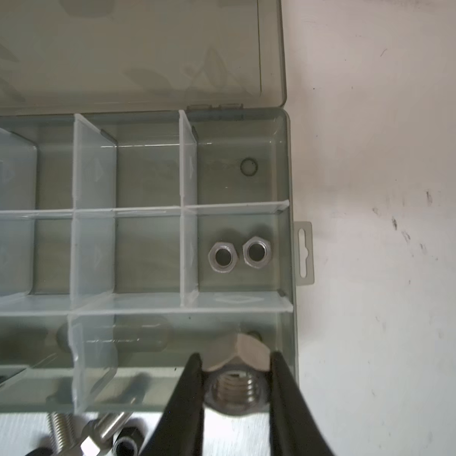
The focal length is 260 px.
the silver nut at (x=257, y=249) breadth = 0.9 in
